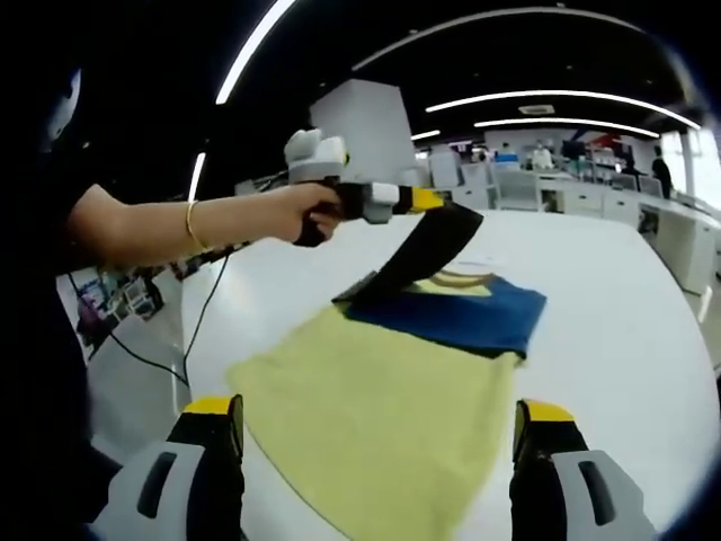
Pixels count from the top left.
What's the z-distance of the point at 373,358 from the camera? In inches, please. 11.7 in
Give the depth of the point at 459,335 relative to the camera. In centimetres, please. 28.8 cm
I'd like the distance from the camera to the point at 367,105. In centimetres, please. 268.9 cm
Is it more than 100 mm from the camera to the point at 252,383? Yes
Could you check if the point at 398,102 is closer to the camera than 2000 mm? No
